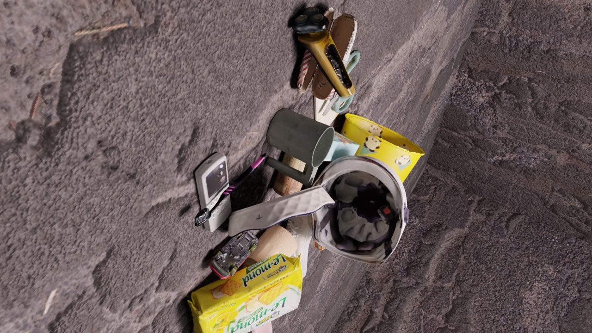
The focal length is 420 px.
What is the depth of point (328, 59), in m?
0.749
